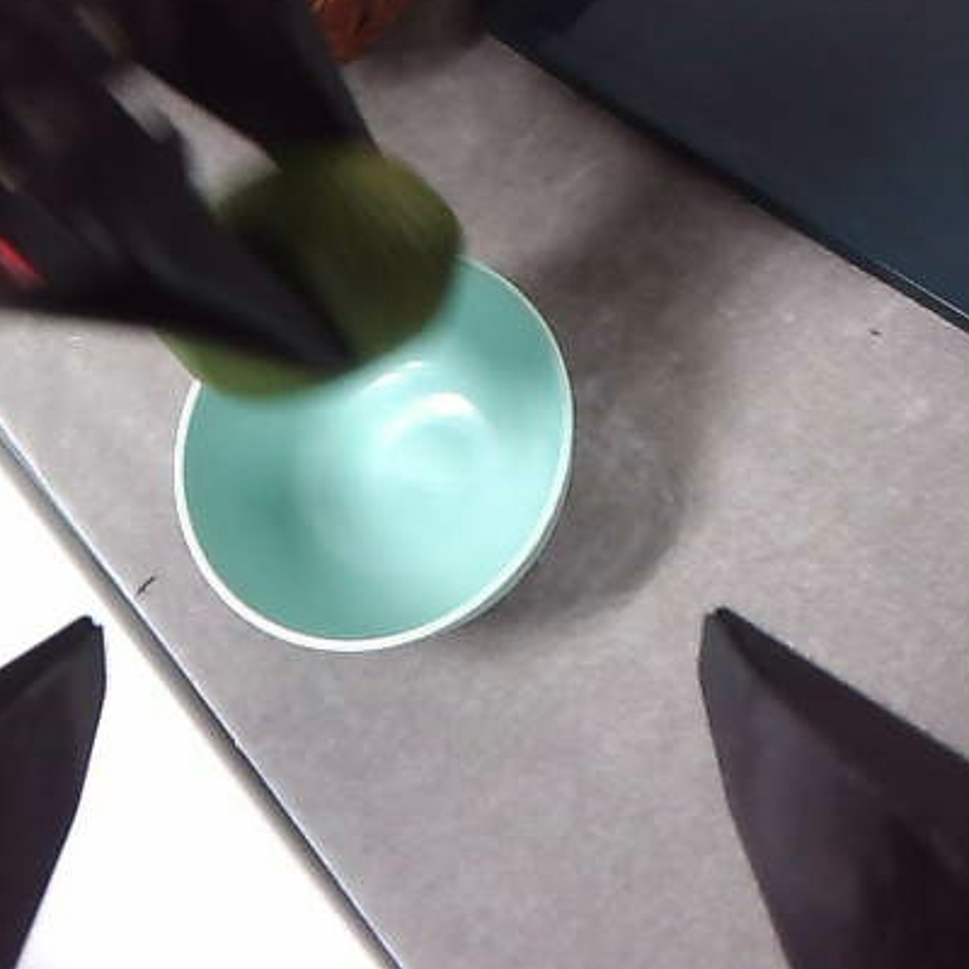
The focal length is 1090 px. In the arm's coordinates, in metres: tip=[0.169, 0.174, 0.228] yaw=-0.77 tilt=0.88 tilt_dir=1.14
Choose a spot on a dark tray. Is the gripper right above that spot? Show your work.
Dark tray: pixel (868, 39)
Spot straight below the gripper: (680, 800)
Gap right in the picture ~ 0.083 m
Gap up in the picture ~ 0.226 m
Picture right, in the arm's axes = (cos(yaw), sin(yaw)) = (cos(-0.77), sin(-0.77)) = (0.718, -0.696)
Picture up, in the arm's axes = (-sin(yaw), cos(yaw)) = (0.696, 0.718)
Move = gap right * picture right + gap up * picture up = 0.083 * (0.718, -0.696) + 0.226 * (0.696, 0.718) = (0.217, 0.104) m
Goal = tip + move = (0.169, 0.174) + (0.217, 0.104) = (0.386, 0.278) m
Length of the move = sqrt(0.217**2 + 0.104**2) = 0.241 m
Lined up (within 0.02 m)? 0.241 >= 0.02, so no
